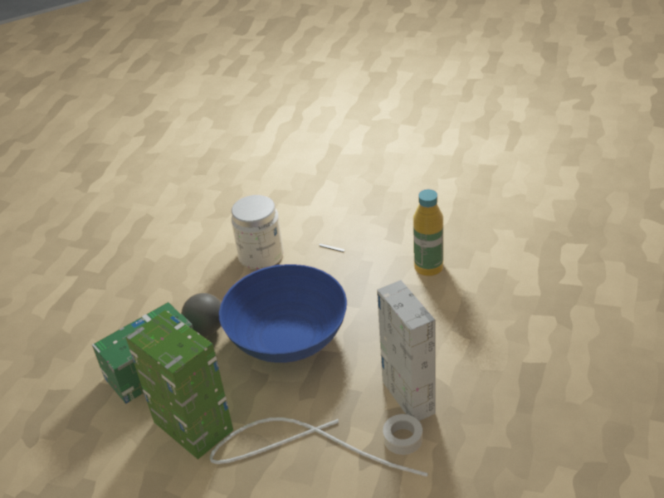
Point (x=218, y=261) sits 148 cm from the camera.
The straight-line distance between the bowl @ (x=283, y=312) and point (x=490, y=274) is 34 cm.
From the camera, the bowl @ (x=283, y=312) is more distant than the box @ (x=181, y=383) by 29 cm.
